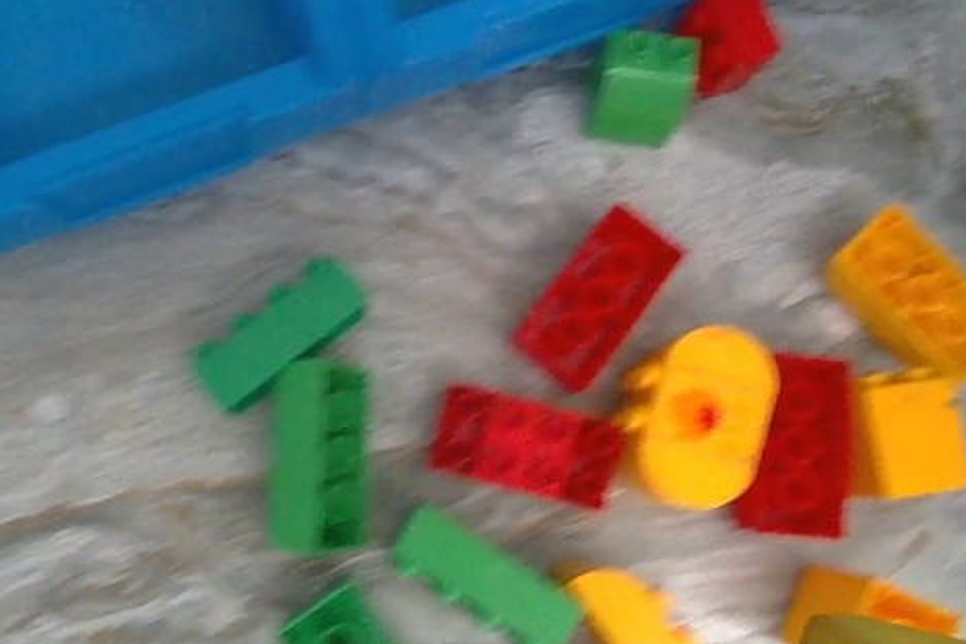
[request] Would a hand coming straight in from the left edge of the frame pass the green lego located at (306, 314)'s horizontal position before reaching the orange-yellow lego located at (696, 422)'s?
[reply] yes
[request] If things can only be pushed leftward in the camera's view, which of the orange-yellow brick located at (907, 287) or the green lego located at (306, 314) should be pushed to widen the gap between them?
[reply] the green lego
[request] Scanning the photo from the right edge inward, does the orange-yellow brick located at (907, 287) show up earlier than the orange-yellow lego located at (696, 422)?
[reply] yes
